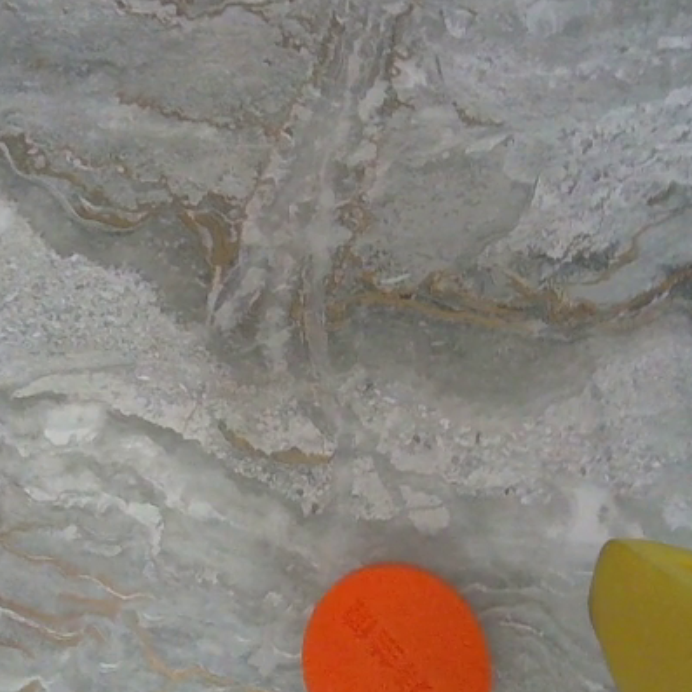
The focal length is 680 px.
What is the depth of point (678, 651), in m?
0.077
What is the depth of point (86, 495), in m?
0.236
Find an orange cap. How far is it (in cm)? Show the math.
Pixel: (396, 652)
Edges: (304, 651), (487, 651)
Apparent span = 487 - 304 = 183 px
Physical span: about 5.0 cm
Distance from the camera = focal length * physical span / apparent span = 680 * 5.0 / 183 = 18.6 cm
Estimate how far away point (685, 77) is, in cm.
22.8
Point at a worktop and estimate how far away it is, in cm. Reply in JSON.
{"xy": [248, 251], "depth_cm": 24.8}
